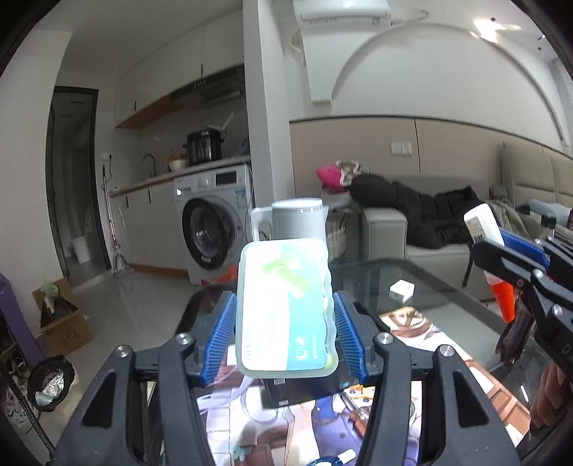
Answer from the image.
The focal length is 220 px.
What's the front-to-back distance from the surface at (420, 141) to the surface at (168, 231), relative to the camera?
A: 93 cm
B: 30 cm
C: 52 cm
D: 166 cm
B
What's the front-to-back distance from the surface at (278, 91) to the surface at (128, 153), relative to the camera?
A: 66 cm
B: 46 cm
A
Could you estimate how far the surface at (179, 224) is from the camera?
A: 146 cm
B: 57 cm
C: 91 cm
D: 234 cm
A
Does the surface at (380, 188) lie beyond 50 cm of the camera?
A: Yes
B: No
A
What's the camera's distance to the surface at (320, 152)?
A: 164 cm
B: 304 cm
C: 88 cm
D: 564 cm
A
